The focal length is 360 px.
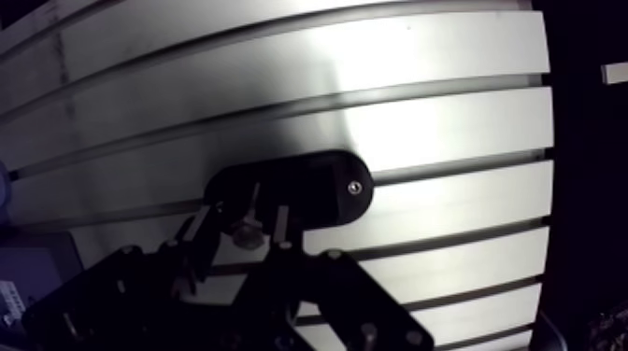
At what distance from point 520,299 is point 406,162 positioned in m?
0.151

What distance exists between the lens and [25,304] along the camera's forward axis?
268 mm

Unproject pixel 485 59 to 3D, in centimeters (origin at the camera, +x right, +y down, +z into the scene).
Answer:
(10.6, -7.6, 18.7)

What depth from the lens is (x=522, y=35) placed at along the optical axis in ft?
0.591

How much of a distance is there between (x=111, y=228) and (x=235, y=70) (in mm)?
150

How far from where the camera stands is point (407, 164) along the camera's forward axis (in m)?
0.211

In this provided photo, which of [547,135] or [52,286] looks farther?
[52,286]

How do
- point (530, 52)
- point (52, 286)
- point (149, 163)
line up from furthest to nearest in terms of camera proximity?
point (52, 286), point (149, 163), point (530, 52)

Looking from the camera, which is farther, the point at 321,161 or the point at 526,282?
the point at 526,282

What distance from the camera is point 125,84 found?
0.673 feet

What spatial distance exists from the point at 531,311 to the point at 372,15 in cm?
25.3

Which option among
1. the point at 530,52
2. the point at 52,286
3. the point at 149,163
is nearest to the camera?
the point at 530,52

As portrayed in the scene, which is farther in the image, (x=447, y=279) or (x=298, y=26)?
(x=447, y=279)

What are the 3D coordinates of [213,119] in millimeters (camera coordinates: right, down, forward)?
(-60, -41, 216)

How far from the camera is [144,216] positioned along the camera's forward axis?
0.239 meters

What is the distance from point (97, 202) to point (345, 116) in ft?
0.617

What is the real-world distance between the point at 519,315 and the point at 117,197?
1.059ft

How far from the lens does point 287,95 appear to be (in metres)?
0.203

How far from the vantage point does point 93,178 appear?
228mm

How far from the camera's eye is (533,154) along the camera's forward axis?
0.209 metres

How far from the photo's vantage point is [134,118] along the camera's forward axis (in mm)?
212

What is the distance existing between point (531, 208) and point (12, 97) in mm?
406

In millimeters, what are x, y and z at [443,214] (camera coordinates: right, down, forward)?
(86, 19, 219)
